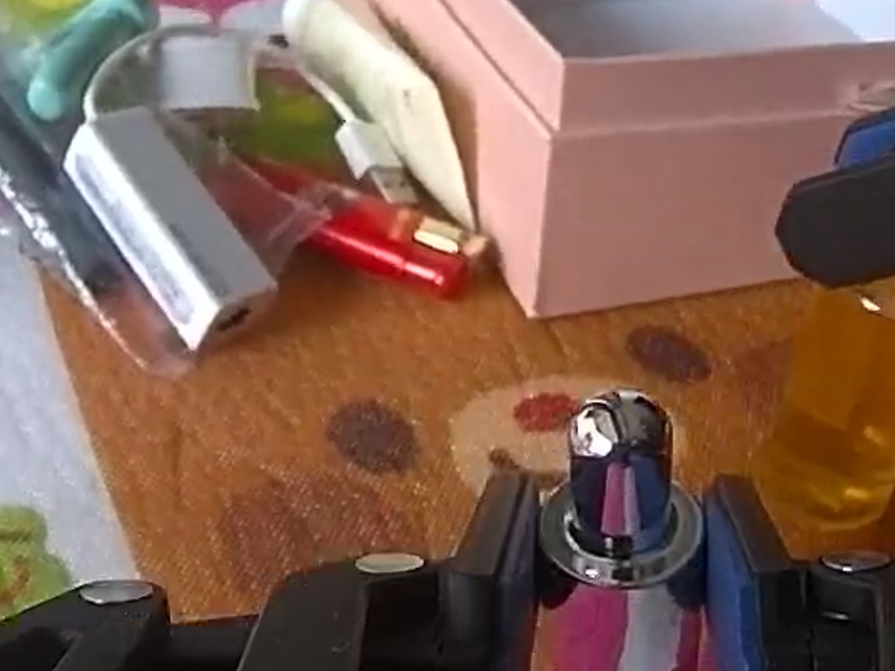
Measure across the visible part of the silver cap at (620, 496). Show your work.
Real span ≈ 2.2 cm
Edge pixels: (620, 389), (620, 586)
Apparent span = 586 − 389 = 197 px
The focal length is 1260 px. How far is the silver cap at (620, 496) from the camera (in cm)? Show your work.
Depth = focal length × real span / apparent span = 1260 × 2.2 / 197 = 14.1 cm
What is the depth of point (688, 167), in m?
0.298
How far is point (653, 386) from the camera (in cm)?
28.8
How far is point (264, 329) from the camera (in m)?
0.289
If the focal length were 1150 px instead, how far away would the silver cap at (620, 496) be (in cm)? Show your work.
Depth = focal length × real span / apparent span = 1150 × 2.2 / 197 = 12.8 cm
